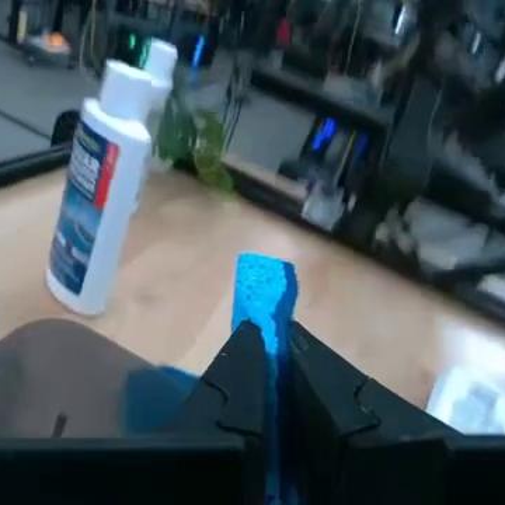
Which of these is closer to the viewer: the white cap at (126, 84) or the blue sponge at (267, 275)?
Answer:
The blue sponge.
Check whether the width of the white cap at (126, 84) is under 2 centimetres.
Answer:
No.
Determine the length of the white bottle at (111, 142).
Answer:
Around 18.0 centimetres.
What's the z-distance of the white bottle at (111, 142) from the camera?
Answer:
Around 28.7 centimetres.
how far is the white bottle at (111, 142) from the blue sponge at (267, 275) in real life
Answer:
Around 20.9 centimetres.
